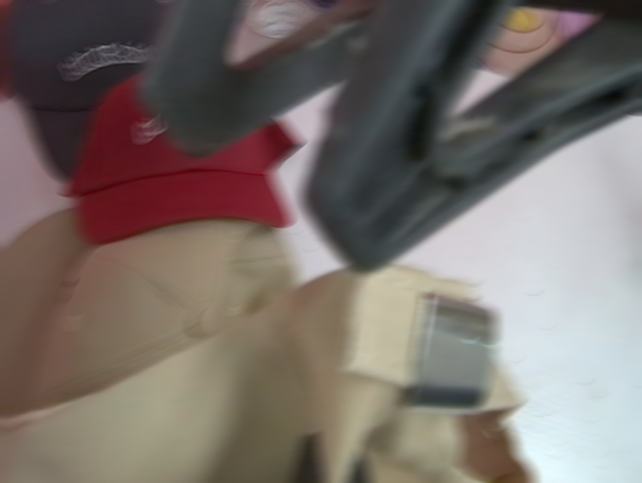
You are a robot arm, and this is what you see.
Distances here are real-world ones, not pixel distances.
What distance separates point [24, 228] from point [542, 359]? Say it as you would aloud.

Forty-five centimetres.

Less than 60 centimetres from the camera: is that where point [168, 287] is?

Yes.

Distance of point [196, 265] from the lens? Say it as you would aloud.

Thirty centimetres.

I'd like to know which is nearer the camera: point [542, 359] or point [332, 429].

Point [332, 429].

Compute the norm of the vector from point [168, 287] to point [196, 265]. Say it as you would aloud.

Two centimetres.

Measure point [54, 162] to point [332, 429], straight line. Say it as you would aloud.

Forty-five centimetres.

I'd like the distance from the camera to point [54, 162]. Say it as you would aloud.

Forty-five centimetres.

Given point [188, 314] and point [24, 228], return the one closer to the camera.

Point [188, 314].

